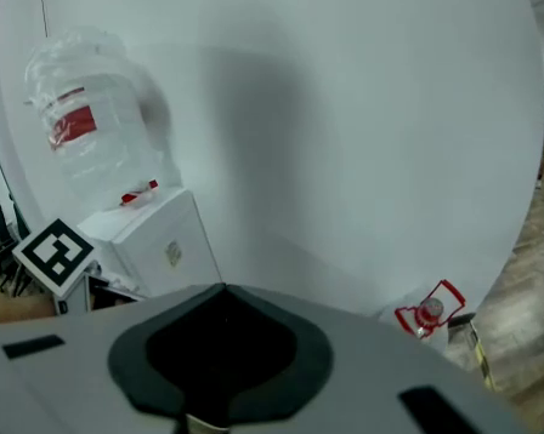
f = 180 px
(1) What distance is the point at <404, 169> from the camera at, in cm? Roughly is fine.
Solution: About 38 centimetres
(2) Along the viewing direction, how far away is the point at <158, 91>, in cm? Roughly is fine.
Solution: About 35 centimetres
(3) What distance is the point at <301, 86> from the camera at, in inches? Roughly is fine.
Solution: About 13 inches
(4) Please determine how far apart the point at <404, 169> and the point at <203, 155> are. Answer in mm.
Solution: About 491 millimetres
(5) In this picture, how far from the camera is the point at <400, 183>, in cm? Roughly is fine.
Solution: About 40 centimetres
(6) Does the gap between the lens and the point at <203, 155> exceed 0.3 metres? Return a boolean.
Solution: True
